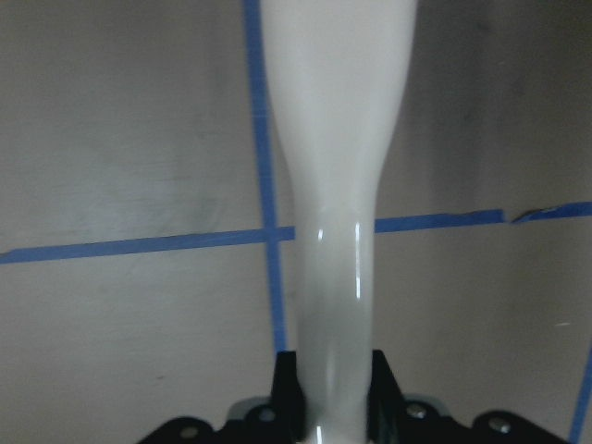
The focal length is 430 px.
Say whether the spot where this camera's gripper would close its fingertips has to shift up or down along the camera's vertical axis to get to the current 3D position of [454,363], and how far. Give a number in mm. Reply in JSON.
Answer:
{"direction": "down", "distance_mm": 50}

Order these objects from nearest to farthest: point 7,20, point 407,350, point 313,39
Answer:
point 313,39 → point 7,20 → point 407,350

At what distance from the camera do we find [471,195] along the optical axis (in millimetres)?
273

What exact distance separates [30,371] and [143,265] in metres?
0.13

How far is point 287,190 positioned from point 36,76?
15.7 cm

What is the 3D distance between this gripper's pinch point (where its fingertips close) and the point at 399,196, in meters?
0.14

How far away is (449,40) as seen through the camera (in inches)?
9.35

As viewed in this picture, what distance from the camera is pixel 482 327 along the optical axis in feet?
1.02

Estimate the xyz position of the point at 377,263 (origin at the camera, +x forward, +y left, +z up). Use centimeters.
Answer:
(29.0, -5.2, -3.0)

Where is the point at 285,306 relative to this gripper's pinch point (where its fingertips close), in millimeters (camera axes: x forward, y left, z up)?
(142, 22, -2)

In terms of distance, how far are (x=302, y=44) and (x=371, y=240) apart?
0.06 meters

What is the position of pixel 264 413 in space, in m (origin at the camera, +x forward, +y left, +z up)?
(0.112, 0.010, -0.051)

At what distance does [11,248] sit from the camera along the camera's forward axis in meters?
0.28

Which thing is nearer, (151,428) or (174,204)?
(174,204)

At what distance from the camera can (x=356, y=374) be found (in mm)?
127

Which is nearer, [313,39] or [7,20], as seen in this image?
[313,39]

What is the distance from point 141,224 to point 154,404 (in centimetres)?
15.3

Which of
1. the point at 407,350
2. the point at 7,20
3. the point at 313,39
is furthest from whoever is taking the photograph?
the point at 407,350

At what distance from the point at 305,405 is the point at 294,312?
17.5cm

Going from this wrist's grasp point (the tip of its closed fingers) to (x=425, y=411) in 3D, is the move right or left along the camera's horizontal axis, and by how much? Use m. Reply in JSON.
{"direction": "right", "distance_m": 0.022}

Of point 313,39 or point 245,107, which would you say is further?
point 245,107

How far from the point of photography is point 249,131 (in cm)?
25.5

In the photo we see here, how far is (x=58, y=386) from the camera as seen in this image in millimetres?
325

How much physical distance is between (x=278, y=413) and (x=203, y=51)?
19.7cm

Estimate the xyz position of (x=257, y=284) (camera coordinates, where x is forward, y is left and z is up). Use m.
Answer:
(0.294, 0.030, -0.045)

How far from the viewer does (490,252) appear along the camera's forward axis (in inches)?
11.36

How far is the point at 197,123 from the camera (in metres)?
0.25
